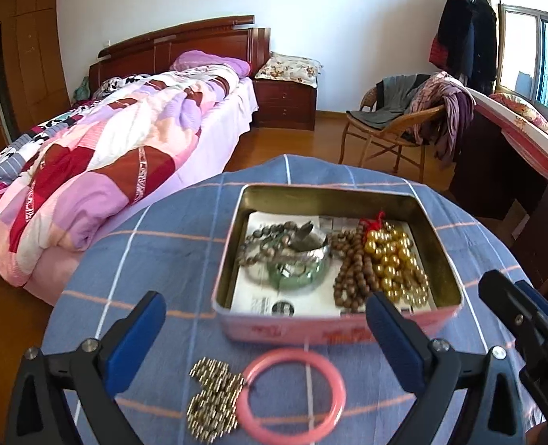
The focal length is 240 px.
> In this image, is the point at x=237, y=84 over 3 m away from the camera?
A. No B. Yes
A
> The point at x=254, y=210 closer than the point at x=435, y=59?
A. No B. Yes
B
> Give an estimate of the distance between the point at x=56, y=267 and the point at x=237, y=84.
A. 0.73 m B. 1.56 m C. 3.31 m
B
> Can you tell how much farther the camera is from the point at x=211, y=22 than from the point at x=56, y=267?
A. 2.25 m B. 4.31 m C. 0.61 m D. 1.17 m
D
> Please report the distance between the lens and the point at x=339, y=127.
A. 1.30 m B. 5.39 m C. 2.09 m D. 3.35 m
C
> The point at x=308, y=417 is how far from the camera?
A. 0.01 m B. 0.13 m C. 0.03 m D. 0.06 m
B
